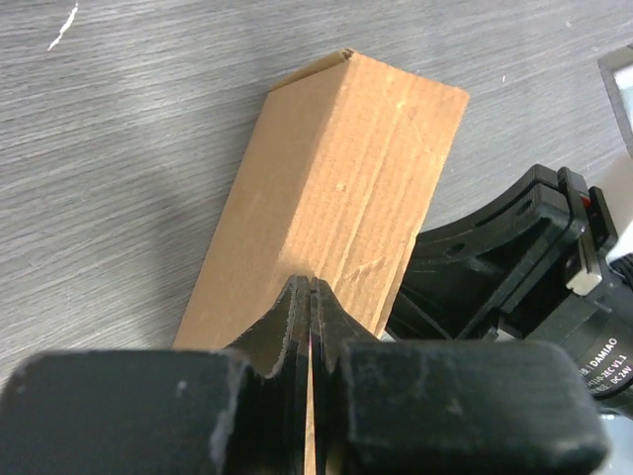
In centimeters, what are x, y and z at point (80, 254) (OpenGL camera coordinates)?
(-12.4, -0.8, -20.1)

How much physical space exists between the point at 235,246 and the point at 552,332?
14.3 centimetres

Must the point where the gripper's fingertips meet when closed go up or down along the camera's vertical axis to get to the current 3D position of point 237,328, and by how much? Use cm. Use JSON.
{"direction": "down", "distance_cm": 1.9}

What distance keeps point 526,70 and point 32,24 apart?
35.1cm

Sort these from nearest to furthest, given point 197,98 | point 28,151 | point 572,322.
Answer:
point 572,322 < point 28,151 < point 197,98

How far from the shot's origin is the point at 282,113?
7.85 inches

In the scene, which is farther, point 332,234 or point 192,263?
point 192,263

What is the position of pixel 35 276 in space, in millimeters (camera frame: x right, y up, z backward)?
(-142, -19, -193)

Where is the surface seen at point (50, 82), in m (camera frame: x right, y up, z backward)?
(-0.127, 0.075, -0.182)

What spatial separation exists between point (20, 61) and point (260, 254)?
14.2 centimetres

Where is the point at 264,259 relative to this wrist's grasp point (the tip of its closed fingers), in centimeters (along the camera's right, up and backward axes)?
(-1.9, 1.0, -1.4)

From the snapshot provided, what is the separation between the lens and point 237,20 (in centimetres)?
21.6

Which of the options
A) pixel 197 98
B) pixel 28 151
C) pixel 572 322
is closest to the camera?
pixel 572 322

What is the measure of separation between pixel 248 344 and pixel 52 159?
167 millimetres

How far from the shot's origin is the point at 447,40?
287mm

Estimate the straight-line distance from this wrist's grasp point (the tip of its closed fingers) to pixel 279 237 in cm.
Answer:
2.4

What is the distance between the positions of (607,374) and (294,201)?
14.3 centimetres

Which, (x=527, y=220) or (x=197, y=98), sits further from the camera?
(x=197, y=98)

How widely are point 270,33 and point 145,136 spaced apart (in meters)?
0.094

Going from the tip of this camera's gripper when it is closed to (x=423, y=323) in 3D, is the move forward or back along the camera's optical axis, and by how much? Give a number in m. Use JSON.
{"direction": "forward", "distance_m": 0.045}

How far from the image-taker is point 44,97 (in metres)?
0.182

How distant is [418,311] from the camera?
0.192 meters

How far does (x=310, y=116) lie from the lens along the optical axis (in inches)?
6.62

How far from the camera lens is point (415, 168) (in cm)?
15.6

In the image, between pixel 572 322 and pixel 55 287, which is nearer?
pixel 572 322

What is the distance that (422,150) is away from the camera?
0.509ft

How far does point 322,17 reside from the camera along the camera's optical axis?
23.9 centimetres
